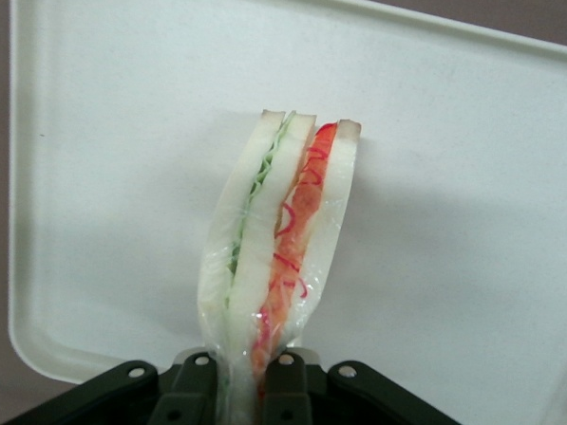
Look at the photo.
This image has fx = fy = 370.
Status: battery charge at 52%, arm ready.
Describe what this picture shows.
A plastic-wrapped sandwich with green and red fillings is at the tips of a black gripper, above a white tray.
Can you tell how far pixel [305, 423] is from the camera? I need it in millimetres.
83 millimeters
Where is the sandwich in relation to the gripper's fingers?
The sandwich's lower end is between the two black gripper fingers.
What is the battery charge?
52%
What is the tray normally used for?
Holding or carrying items
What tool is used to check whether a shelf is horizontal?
A spirit level
